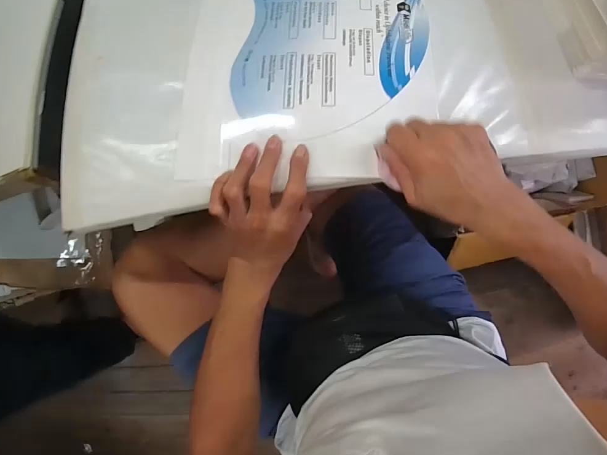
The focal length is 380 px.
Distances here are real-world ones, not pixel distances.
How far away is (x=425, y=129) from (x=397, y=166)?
44 mm

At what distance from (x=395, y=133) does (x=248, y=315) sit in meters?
0.253

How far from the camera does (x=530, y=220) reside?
286mm

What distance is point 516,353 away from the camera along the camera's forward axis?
1062 mm

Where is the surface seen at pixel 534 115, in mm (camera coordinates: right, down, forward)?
(271, -137, 377)

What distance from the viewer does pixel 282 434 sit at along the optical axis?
509mm

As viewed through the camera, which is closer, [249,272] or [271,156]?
[271,156]

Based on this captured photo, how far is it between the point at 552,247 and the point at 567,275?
0.036 m

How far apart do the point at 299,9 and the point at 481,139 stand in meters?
0.258

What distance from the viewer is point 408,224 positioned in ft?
1.909

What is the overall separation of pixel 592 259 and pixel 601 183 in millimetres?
734

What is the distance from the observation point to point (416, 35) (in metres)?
0.386

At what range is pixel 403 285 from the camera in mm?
513

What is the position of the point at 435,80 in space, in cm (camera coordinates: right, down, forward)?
(14.2, -16.6, 37.9)

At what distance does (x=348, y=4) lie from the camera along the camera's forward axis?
392mm

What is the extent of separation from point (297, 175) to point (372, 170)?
75mm

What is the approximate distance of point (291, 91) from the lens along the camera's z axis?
1.247 ft

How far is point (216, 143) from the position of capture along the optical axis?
374mm

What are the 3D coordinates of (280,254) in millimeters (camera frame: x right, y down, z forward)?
(-26, 29, 416)
